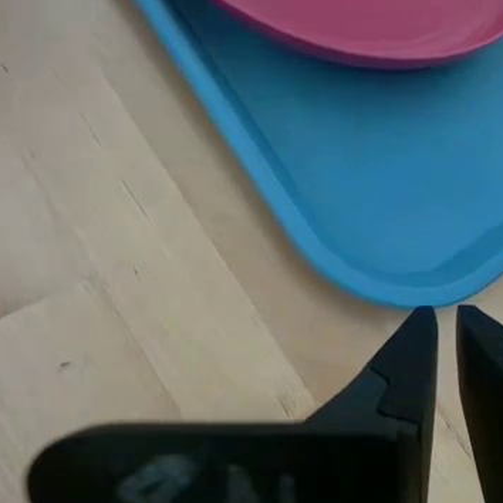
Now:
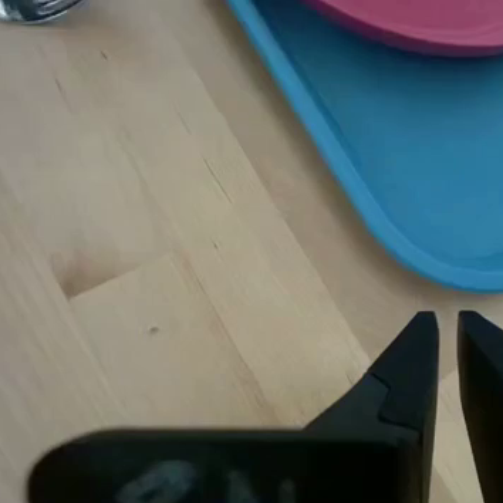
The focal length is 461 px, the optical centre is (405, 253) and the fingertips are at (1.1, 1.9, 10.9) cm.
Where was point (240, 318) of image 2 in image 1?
[164, 348]
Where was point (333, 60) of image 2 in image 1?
[258, 69]
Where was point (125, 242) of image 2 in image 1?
[31, 270]
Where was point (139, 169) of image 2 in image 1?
[47, 190]
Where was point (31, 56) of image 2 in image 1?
out of view
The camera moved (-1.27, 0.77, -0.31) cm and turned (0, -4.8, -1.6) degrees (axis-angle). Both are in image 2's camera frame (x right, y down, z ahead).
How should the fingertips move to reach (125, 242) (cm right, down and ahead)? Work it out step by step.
Same point in image 1: (31, 270)
Lens distortion: small
Without the rotation = (31, 270) rotated by (0, 4.8, 1.6) degrees = (91, 260)
Shift in x = 91 - 125 = -34 px
Pixels from centre = 91 - 405 = -314 px
Depth = (focal length * move right - pixels from centre * move ahead) / shift = (461 * (-1.27) - (-314) * (-0.31)) / (-34) = (-585.47 - 97.34) / (-34) = -682.81 / (-34) = 20.1 cm
Right of the camera = (x - centre x) * depth / focal length = (125 - 405) * 20.1 / 461 = -12.2 cm
Down from the camera = (y - centre y) * depth / focal length = (242 - 253) * 20.1 / 461 = -0.5 cm
Offset = (right, down, depth) - fingertips = (-12.2, -0.5, 20.1) - (1.1, 1.9, 10.9) = (-13.3, -2.4, 9.2) cm
If I closed now, would that point be between the fingertips? no
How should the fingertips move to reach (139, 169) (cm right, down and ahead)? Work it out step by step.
Same point in image 1: (47, 190)
Lens distortion: small
Without the rotation = (47, 190) rotated by (0, 4.8, 1.6) degrees = (107, 185)
Shift in x = 107 - 139 = -32 px
Pixels from centre = 107 - 405 = -298 px
Depth = (focal length * move right - pixels from centre * move ahead) / shift = (461 * (-1.27) - (-298) * (-0.31)) / (-32) = (-585.47 - 92.38) / (-32) = -677.85 / (-32) = 21.2 cm
Right of the camera = (x - centre x) * depth / focal length = (139 - 405) * 21.2 / 461 = -12.2 cm
Down from the camera = (y - centre y) * depth / focal length = (169 - 253) * 21.2 / 461 = -3.9 cm
Offset = (right, down, depth) - fingertips = (-12.2, -3.9, 21.2) - (1.1, 1.9, 10.9) = (-13.3, -5.8, 10.3) cm
If I closed now, would that point be between the fingertips? no
